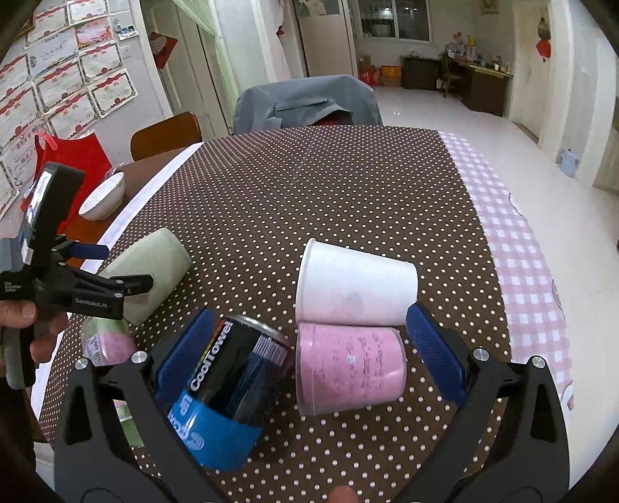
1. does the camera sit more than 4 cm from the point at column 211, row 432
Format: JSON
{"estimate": true}
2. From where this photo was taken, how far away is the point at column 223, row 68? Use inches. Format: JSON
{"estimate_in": 62.8}
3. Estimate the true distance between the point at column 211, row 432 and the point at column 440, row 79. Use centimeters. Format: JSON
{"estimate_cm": 471.4}
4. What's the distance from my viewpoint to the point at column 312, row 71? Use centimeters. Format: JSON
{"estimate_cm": 286.6}
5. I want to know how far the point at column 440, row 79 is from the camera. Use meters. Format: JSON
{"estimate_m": 3.001}
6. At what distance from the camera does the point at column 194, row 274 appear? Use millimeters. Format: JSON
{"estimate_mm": 264}
